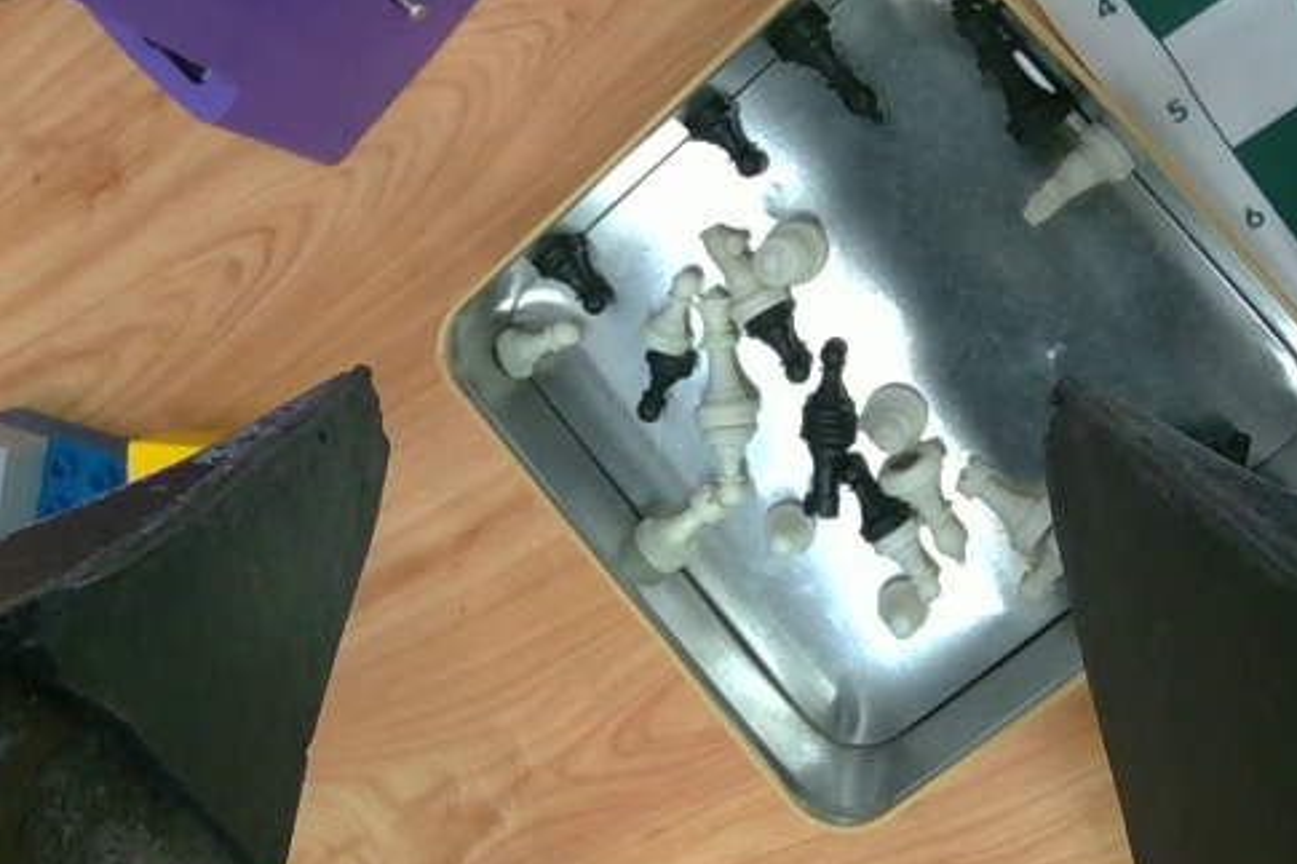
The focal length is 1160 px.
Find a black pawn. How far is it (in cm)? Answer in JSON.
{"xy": [565, 276], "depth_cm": 35.6}
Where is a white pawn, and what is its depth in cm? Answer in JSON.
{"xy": [1100, 164], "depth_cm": 32.1}
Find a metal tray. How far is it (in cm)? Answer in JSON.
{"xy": [974, 303], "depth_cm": 34.3}
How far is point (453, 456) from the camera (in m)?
0.384
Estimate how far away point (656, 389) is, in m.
0.353
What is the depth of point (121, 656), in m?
0.083
